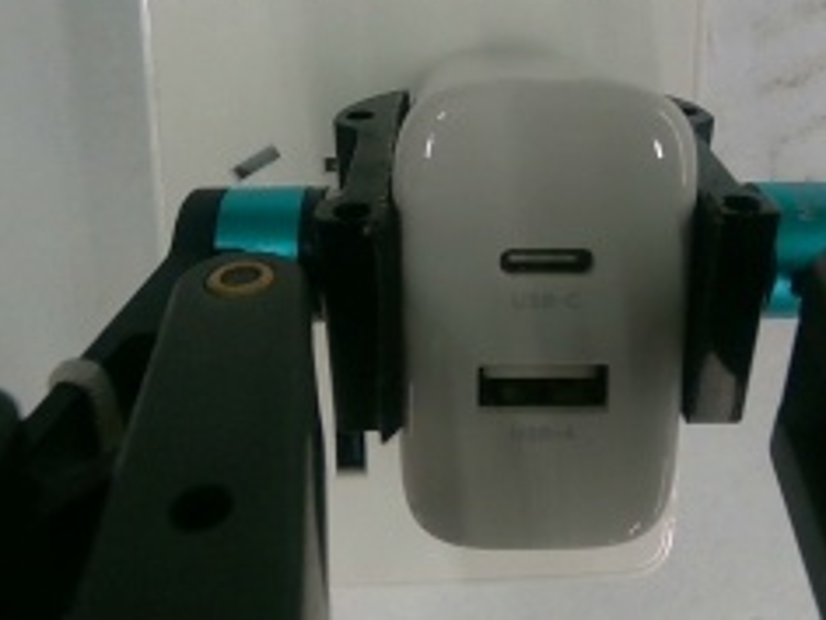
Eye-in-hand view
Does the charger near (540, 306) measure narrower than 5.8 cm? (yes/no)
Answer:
yes
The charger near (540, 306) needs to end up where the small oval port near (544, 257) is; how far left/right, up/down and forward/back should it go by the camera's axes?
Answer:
right by 0.0 cm, then up by 0.6 cm, then back by 0.1 cm
